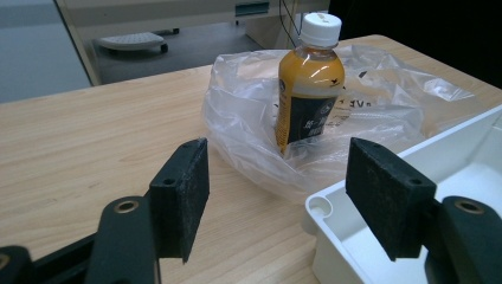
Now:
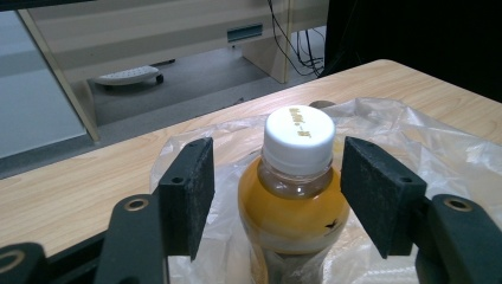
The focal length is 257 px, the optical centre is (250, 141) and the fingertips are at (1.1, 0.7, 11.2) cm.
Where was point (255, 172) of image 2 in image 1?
[292, 53]
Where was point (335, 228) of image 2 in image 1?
[337, 84]
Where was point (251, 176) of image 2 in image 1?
[289, 56]
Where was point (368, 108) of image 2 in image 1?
[360, 52]
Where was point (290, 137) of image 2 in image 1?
[318, 22]
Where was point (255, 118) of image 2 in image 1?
[278, 50]
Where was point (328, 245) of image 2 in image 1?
[333, 96]
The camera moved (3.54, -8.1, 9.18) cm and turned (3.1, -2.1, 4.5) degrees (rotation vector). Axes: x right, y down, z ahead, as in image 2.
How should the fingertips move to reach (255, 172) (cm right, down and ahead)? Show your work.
Match in image 1: (292, 53)
Lens distortion: small
Corrected for the turn = (292, 53) rotated by (-3.1, 2.1, -4.5) degrees = (294, 64)
Disparity in y = 64 - 172 = -108 px
Pixels from centre = 64 - 141 = -77 px
Depth = (focal length * move down - pixels from centre * move ahead) / disparity = (257 * (-8.1) - (-77) * 9.18) / (-108) = (-2081.7 - (-706.86)) / (-108) = -1374.84 / (-108) = 12.7 cm
Right of the camera = (x - centre x) * depth / focal length = (255 - 250) * 12.7 / 257 = 0.2 cm
Down from the camera = (y - centre y) * depth / focal length = (172 - 141) * 12.7 / 257 = 1.5 cm
Offset = (right, down, depth) - fingertips = (0.2, 1.5, 12.7) - (1.1, 0.7, 11.2) = (-0.9, 0.8, 1.5) cm
Between the fingers? maybe
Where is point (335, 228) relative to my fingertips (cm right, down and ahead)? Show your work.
Match in image 1: (337, 84)
Lens distortion: small
Corrected for the turn = (337, 84) rotated by (-3.1, 2.1, -4.5) degrees = (342, 91)
Disparity in y = 91 - 228 = -137 px
Pixels from centre = 91 - 141 = -50 px
Depth = (focal length * move down - pixels from centre * move ahead) / disparity = (257 * (-8.1) - (-50) * 9.18) / (-137) = (-2081.7 - (-459)) / (-137) = -1622.7 / (-137) = 11.8 cm
Right of the camera = (x - centre x) * depth / focal length = (335 - 250) * 11.8 / 257 = 3.9 cm
Down from the camera = (y - centre y) * depth / focal length = (228 - 141) * 11.8 / 257 = 4.0 cm
Offset = (right, down, depth) - fingertips = (3.9, 4.0, 11.8) - (1.1, 0.7, 11.2) = (2.8, 3.3, 0.6) cm
Between the fingers? no
